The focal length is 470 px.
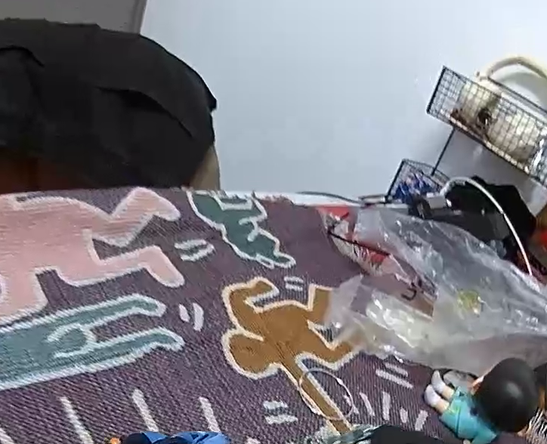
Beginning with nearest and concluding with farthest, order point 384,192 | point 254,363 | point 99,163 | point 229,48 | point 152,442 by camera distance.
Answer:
point 152,442 < point 254,363 < point 99,163 < point 384,192 < point 229,48

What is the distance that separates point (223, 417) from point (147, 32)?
5.327 feet

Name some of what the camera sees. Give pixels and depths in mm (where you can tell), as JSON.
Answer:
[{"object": "purple cloth", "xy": [17, 420], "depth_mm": 225}, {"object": "crumpled plastic bag", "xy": [448, 284]}, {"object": "black garment", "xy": [40, 103], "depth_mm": 537}]

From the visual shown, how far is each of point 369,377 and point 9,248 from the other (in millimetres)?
334

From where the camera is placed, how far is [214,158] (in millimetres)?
701

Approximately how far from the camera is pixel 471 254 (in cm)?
48.9

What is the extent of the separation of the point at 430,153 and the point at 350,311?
655mm

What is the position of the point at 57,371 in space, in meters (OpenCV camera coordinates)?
(-0.141, 0.096, 0.269)

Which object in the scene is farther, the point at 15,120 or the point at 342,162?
the point at 342,162

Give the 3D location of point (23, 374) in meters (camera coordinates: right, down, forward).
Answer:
(-0.160, 0.094, 0.256)

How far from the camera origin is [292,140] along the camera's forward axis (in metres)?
1.207

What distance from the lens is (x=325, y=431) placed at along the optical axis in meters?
0.317

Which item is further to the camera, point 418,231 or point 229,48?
point 229,48

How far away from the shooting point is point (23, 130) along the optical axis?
20.26 inches

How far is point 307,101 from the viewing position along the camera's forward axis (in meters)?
1.160

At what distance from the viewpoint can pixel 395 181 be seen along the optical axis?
0.842 meters

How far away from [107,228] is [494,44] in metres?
0.824

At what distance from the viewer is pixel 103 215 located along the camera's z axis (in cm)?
41.4
